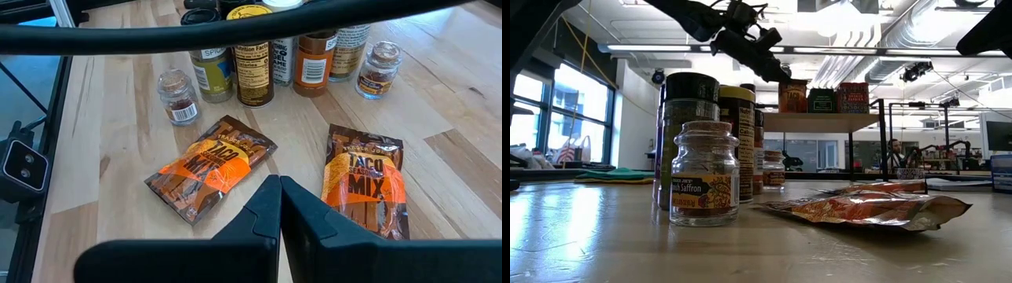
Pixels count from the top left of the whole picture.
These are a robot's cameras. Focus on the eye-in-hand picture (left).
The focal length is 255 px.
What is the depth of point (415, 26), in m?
0.420
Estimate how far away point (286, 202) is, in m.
0.084
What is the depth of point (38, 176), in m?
0.257
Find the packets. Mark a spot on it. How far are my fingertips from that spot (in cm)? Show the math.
Where the fingertips would meet: pixel (280, 185), depth ~ 10.9 cm
Packets: pixel (209, 170), depth ~ 25.3 cm
Forward = object depth - fingertip depth = 25.3 - 10.9 = 14.4 cm
Right of the fingertips ~ -5.6 cm
Down from the fingertips ~ 0.9 cm
Distance = sqrt(forward**2 + right**2 + down**2) = sqrt(14.4**2 + (-5.6)**2 + 0.9**2) = 15.5 cm
